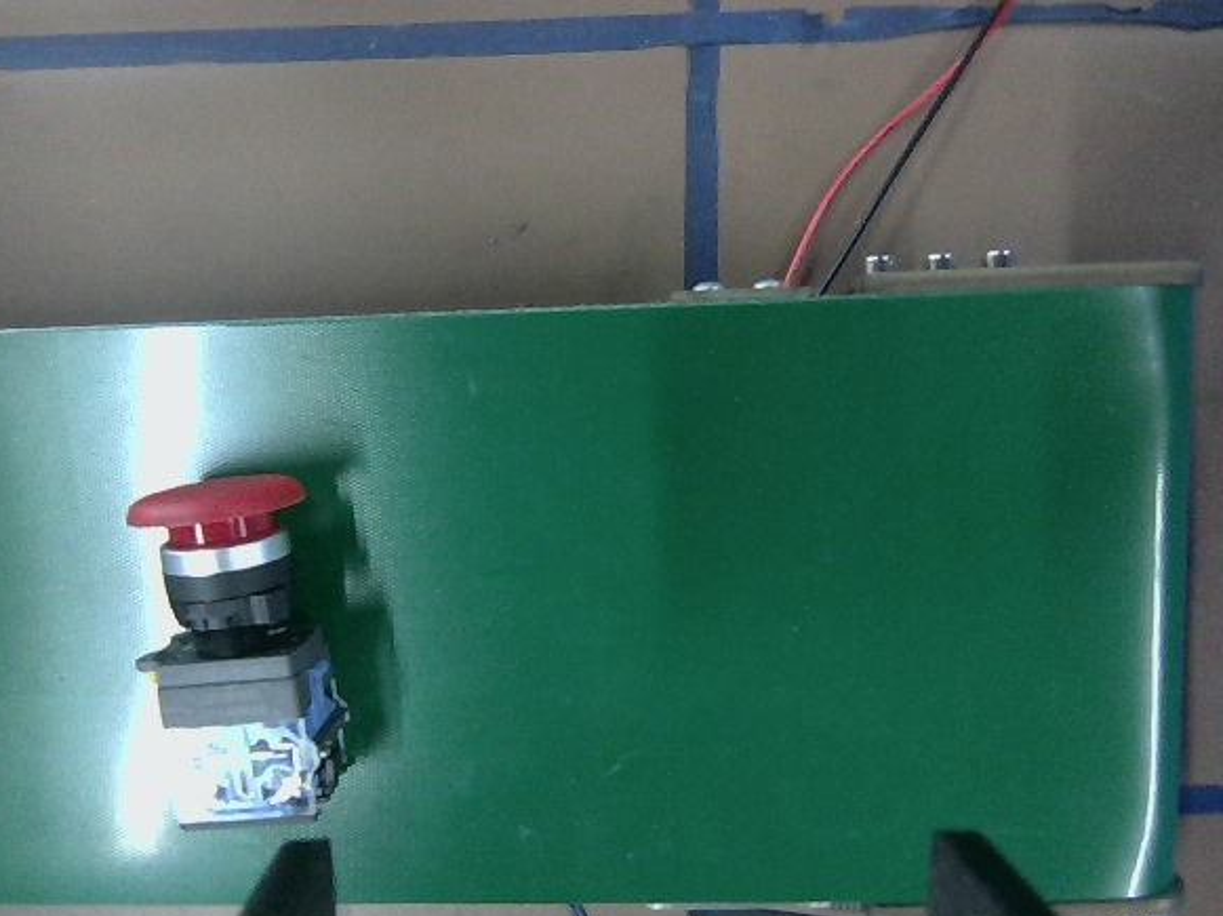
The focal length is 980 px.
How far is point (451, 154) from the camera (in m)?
0.301
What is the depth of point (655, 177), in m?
0.298
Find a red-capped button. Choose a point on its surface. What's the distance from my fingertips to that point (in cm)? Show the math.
Where the fingertips would meet: pixel (625, 858), depth ≈ 16.0 cm
Red-capped button: pixel (224, 510), depth ≈ 22.7 cm
Forward = object depth - fingertip depth = 22.7 - 16.0 = 6.7 cm
Right of the fingertips ≈ -8.8 cm
Down from the fingertips ≈ -5.6 cm
Distance = √(forward² + right² + down²) = √(6.7² + (-8.8)² + (-5.6)²) = 12.4 cm
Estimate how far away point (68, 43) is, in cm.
30.4
